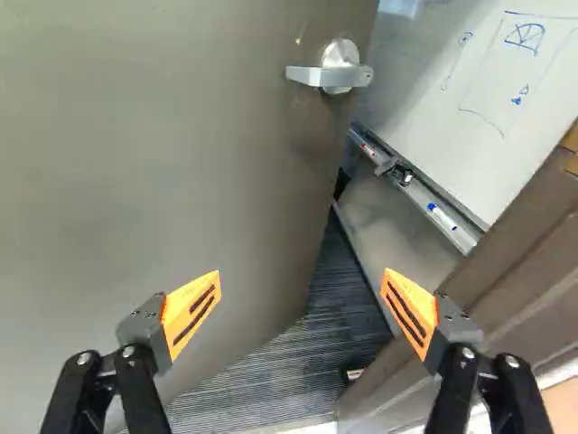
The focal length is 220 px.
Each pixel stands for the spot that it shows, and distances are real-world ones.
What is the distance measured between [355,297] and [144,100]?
117.4cm

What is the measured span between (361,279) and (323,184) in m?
0.88

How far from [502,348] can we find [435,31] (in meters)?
0.90

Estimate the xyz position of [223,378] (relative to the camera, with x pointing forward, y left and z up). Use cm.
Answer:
(83.2, 29.0, -59.8)

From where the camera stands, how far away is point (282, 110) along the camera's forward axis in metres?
0.37

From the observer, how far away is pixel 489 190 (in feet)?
1.84

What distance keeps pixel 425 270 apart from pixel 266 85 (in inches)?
33.86

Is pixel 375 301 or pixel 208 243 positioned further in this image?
pixel 375 301

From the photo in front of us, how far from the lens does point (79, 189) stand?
0.26m

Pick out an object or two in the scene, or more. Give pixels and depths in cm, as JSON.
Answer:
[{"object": "whiteboard", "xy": [487, 89], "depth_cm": 54.0}, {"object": "door", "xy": [162, 164], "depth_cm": 30.4}, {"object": "marker tray", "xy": [424, 193], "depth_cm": 74.5}, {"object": "silver lever handle", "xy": [332, 75], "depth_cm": 32.1}]

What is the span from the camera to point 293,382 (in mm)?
848

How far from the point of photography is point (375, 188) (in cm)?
118.0

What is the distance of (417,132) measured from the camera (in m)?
0.79

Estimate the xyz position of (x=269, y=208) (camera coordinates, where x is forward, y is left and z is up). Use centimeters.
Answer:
(48.8, 6.4, 3.9)

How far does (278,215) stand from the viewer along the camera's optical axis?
1.710ft

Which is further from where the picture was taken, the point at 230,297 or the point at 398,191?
the point at 398,191

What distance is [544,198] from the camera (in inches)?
7.54

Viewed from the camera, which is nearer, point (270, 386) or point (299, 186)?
point (299, 186)
